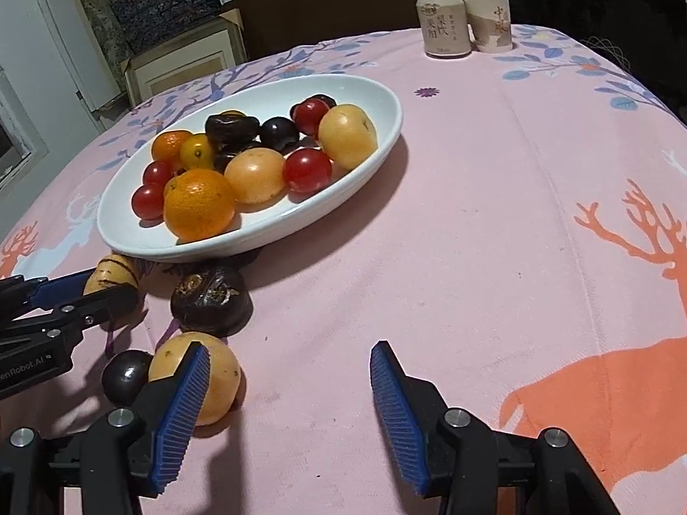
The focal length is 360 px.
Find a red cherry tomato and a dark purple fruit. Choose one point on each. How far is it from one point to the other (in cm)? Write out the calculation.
Red cherry tomato: at (306, 172), depth ≈ 21.3 cm
Dark purple fruit: at (277, 132), depth ≈ 26.8 cm
Offset in the image plane ≈ 5.1 cm
Depth offset = 26.8 - 21.3 = 5.5 cm
Distance = √(offset in the image plane² + depth offset²) = √(5.1² + 5.5²) = 7.5 cm
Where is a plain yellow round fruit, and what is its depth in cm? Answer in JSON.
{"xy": [348, 138], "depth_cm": 20.5}
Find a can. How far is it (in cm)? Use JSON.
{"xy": [440, 10], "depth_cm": 33.1}
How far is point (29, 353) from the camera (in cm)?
11.8
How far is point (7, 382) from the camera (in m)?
0.109
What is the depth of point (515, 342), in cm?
12.5
